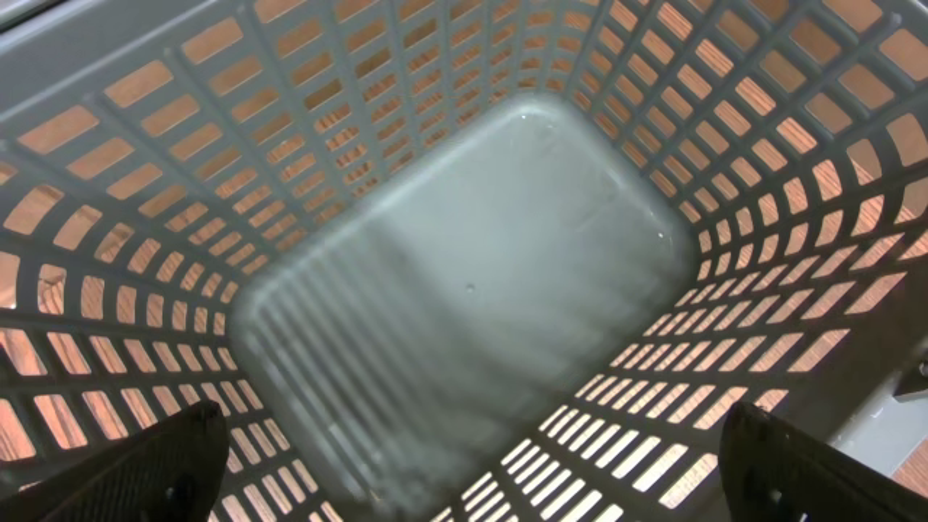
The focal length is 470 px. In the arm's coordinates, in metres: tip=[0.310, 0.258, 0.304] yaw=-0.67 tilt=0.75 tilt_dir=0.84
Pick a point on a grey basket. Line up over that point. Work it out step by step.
Grey basket: pixel (464, 276)
Spot straight below the gripper: (444, 409)
Gap right in the image ~ 0.014 m
Gap up in the image ~ 0.107 m
Image right, in the arm's axes = (cos(yaw), sin(yaw)) = (cos(-0.67), sin(-0.67)) = (0.784, -0.621)
Image up, in the arm's axes = (-sin(yaw), cos(yaw)) = (0.621, 0.784)
Move = gap right * image right + gap up * image up = 0.014 * (0.784, -0.621) + 0.107 * (0.621, 0.784) = (0.077, 0.075) m
Target = tip + move = (0.310, 0.258) + (0.077, 0.075) = (0.387, 0.333) m
Length of the move = sqrt(0.077**2 + 0.075**2) = 0.107 m
Lined up already (within 0.02 m)? 0.107 >= 0.02, so no
